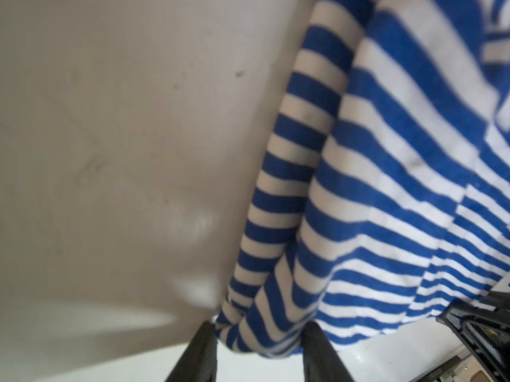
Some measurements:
Q: To center the gripper on the striped cloth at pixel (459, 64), go left or right?
A: right
Q: In the wrist-mounted camera's picture, how far above or below the tool's aim does the striped cloth appear? Give it in centimeters. Use signs: + is down.
A: -9.0
